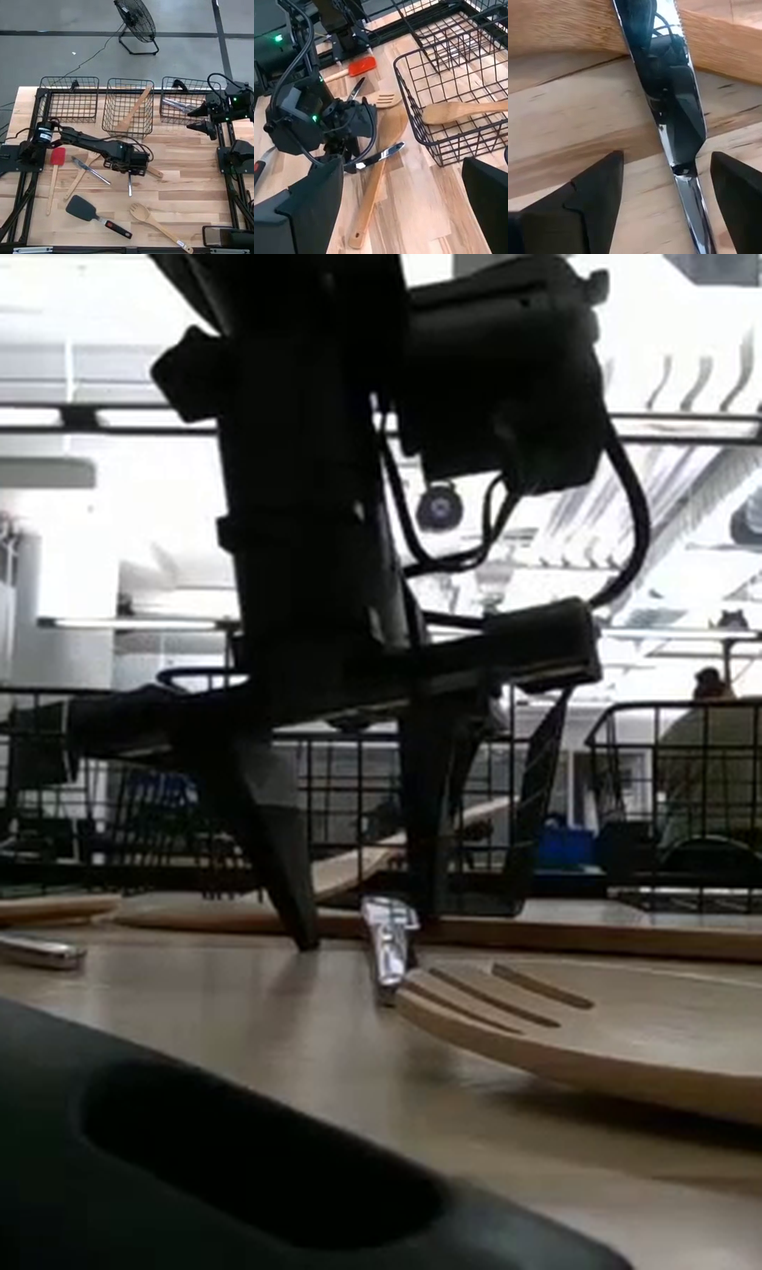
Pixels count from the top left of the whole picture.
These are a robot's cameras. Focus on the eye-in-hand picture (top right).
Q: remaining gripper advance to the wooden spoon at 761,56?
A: I'd say 0.6cm.
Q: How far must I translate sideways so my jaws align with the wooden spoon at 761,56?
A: For the wooden spoon at 761,56: 3.8cm to the right.
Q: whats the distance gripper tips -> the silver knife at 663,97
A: approx 3.4cm
